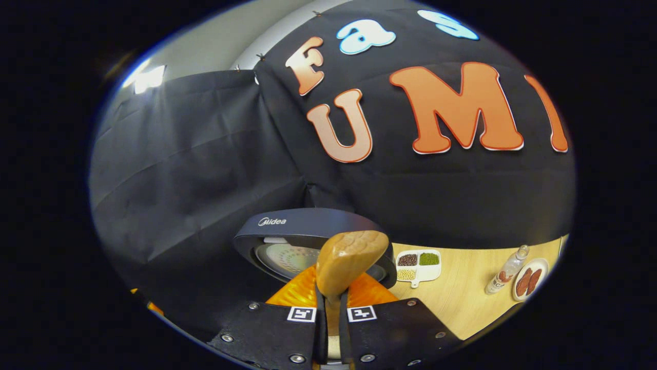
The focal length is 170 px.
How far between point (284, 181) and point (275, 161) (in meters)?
0.14

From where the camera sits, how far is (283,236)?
14.7 centimetres

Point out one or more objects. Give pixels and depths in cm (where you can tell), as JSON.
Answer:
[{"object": "bottle", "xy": [505, 275]}, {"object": "sectioned dish", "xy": [417, 263], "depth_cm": 44.7}, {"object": "plate", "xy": [529, 279]}]

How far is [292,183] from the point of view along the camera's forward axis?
0.90m

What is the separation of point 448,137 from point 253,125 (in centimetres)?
92.5

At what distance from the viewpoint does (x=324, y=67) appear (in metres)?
0.51

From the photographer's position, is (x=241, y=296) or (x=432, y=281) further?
(x=241, y=296)

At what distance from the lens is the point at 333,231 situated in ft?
0.47

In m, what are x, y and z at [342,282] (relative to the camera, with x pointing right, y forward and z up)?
(0.008, 0.083, -0.064)

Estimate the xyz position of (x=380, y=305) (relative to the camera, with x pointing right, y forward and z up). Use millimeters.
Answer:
(27, 63, -71)

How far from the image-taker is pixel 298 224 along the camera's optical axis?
0.15 metres

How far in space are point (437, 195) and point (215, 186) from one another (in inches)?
35.05

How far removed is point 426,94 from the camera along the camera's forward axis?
13.57 inches

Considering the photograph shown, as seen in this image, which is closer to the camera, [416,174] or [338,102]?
[416,174]

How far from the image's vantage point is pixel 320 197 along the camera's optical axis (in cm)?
94.4

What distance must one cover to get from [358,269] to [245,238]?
0.480 feet

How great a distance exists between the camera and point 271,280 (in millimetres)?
698

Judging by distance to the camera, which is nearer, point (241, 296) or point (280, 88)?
point (241, 296)
